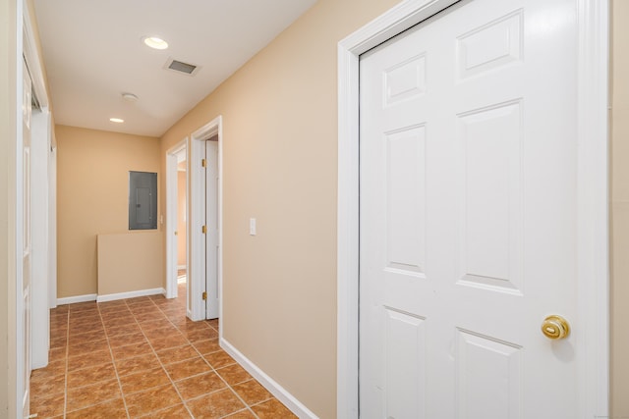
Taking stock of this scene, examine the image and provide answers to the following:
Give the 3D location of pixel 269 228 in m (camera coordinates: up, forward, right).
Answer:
(-0.13, 2.30, -0.31)

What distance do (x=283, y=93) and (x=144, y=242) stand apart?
377 centimetres

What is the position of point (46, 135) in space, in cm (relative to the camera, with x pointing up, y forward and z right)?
(58, 261, -212)

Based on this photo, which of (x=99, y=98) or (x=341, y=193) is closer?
(x=341, y=193)

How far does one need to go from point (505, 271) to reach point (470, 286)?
5.6 inches

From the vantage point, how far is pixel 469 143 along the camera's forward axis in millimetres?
1212

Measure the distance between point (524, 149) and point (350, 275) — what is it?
0.92 meters

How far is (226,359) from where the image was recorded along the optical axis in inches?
110

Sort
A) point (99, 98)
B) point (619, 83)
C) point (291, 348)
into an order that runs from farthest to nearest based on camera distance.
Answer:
point (99, 98) → point (291, 348) → point (619, 83)

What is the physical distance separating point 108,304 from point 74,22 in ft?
12.0

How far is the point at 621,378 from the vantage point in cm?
84

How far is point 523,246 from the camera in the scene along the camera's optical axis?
1078 millimetres

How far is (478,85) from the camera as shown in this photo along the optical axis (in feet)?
3.88

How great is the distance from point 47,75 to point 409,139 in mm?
3055

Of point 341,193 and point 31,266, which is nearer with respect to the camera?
point 341,193

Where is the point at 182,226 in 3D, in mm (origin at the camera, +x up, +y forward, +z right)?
(-371, 7305, -2932)

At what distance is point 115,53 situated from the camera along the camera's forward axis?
2393mm

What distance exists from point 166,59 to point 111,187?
3055 millimetres

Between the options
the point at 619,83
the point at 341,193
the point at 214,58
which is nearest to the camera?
the point at 619,83

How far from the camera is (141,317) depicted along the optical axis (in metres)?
3.88

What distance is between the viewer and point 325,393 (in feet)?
5.89

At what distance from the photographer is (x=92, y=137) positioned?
4.64 meters
